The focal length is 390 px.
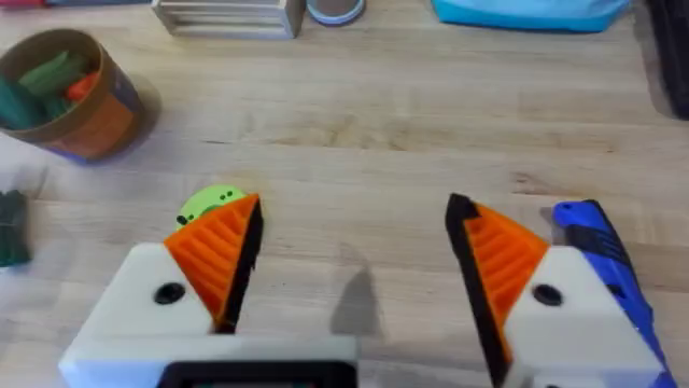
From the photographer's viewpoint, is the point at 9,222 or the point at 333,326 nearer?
the point at 333,326

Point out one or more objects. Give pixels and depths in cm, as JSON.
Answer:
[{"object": "blue screwdriver", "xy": [603, 259], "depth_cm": 35.7}]

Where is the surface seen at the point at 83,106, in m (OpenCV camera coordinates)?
(-0.277, -0.085, 0.409)

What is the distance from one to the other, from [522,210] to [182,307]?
1.259 ft

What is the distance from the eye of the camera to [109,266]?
439 mm

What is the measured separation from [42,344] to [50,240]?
0.12m

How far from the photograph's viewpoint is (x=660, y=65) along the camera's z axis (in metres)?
0.47

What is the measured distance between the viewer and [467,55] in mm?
499

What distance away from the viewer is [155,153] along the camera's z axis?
489 millimetres

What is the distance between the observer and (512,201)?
42.2cm

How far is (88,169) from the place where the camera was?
1.606 feet

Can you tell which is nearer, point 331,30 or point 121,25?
point 331,30

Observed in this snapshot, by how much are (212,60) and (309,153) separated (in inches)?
8.01

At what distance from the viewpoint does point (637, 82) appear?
1.511 ft

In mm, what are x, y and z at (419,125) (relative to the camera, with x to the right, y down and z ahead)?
(83, -74, 468)

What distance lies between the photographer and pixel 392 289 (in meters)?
0.40

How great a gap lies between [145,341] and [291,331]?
1.028 ft

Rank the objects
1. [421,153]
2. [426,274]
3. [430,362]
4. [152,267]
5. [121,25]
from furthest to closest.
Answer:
1. [121,25]
2. [421,153]
3. [426,274]
4. [430,362]
5. [152,267]
